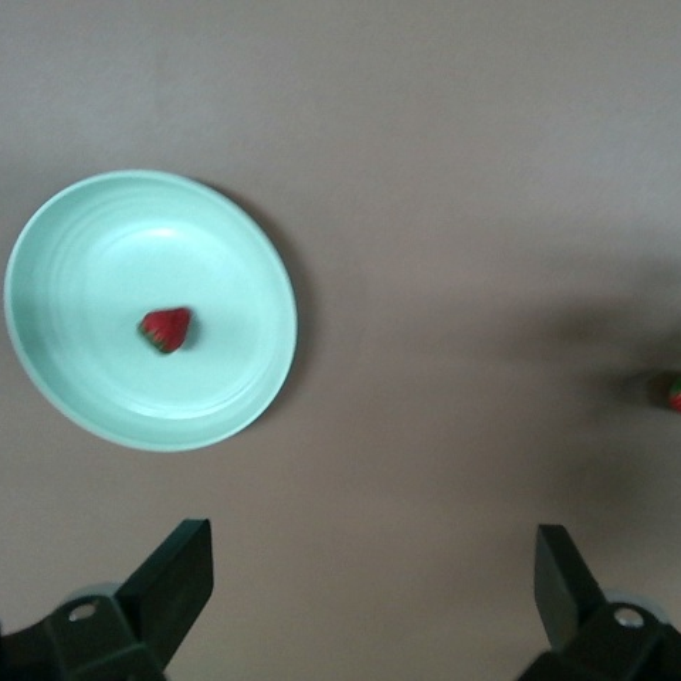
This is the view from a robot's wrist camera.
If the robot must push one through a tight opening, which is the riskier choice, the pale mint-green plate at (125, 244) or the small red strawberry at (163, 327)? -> The pale mint-green plate.
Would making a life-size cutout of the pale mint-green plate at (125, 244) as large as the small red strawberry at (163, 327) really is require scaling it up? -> No.
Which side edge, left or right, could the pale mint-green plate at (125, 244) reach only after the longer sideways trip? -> Right.
